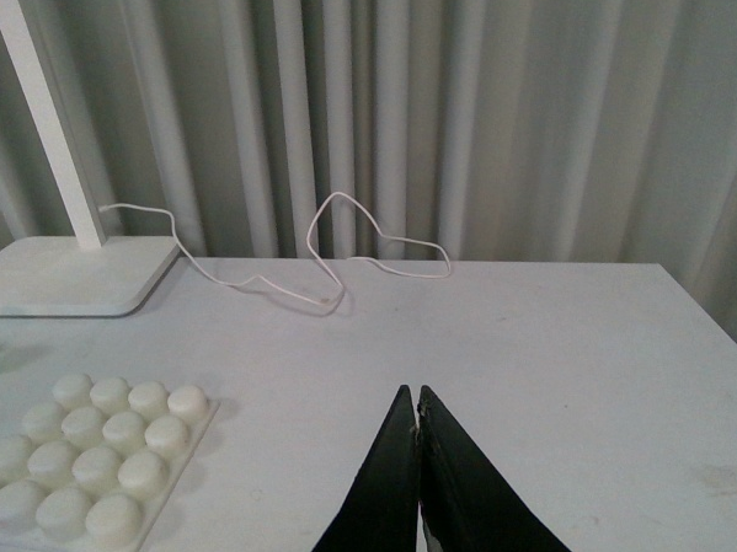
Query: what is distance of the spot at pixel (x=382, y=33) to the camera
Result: The depth is 0.497 m.
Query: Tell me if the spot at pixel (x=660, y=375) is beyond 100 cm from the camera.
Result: nope
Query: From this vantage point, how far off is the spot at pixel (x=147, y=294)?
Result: That's 0.531 m.
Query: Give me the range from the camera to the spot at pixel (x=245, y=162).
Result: 0.582 m or so.
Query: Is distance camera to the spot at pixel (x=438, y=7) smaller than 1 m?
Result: yep
